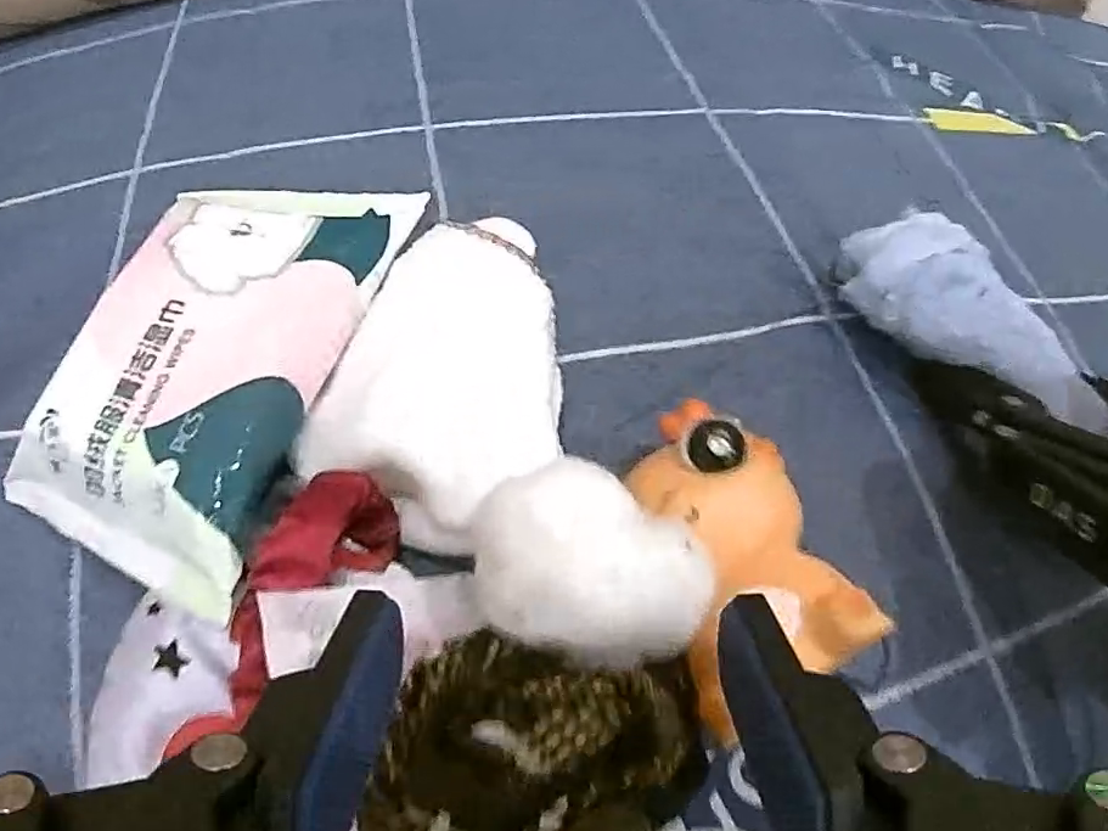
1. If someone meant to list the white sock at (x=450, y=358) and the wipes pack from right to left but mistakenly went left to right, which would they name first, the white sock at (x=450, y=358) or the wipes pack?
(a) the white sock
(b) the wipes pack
b
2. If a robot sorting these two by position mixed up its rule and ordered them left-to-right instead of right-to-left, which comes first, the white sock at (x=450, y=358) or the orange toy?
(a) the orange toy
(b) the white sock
b
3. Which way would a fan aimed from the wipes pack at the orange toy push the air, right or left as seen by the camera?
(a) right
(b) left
a
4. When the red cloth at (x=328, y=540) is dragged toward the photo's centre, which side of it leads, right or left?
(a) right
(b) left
a
